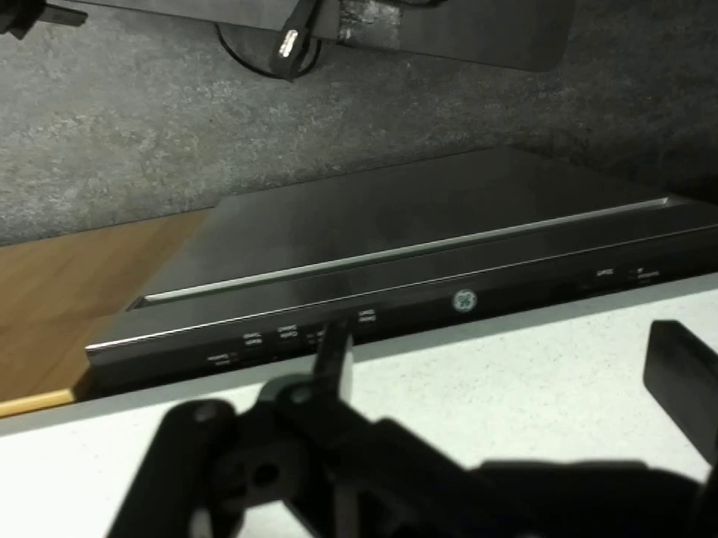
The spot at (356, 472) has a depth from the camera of 4 in.
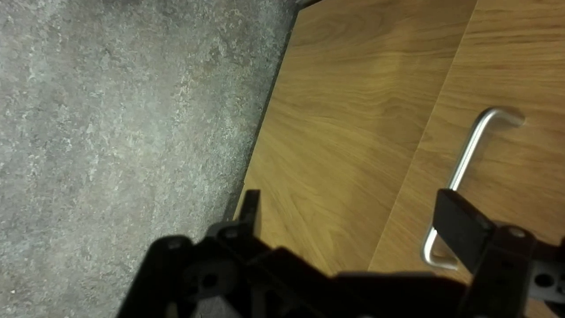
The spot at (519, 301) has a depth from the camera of 3 in.
